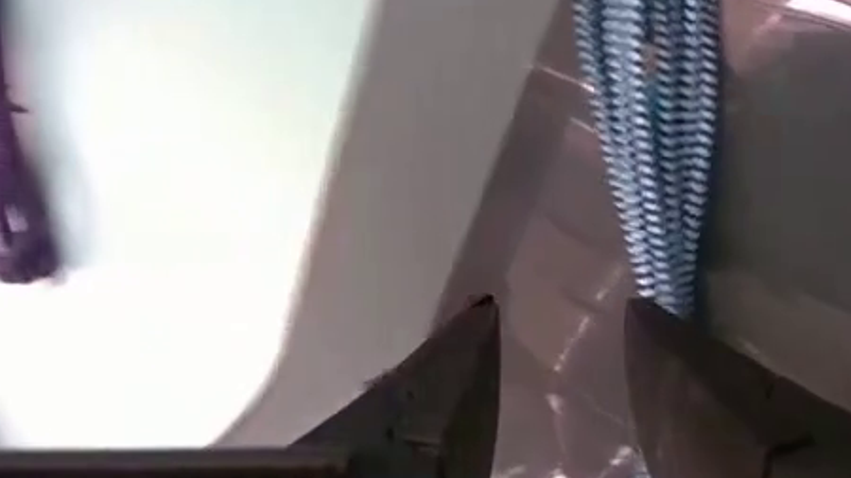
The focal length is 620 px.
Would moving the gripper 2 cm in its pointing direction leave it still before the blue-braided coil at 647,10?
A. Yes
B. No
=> A. Yes
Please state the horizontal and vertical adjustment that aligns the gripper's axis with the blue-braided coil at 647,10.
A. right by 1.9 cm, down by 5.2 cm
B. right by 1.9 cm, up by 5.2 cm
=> B. right by 1.9 cm, up by 5.2 cm
